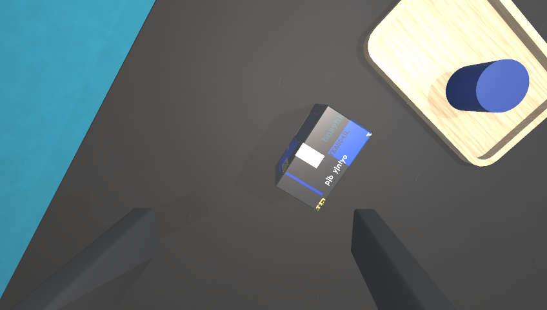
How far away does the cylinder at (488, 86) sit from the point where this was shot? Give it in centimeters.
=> Around 21.3 centimeters
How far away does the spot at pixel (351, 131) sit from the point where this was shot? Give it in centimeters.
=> Around 20.0 centimeters
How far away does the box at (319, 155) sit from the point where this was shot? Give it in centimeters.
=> Around 20.4 centimeters
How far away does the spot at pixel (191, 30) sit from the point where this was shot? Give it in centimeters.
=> Around 24.6 centimeters
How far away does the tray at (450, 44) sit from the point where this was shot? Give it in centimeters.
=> Around 24.3 centimeters
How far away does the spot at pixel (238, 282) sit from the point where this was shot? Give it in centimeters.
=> Around 30.4 centimeters
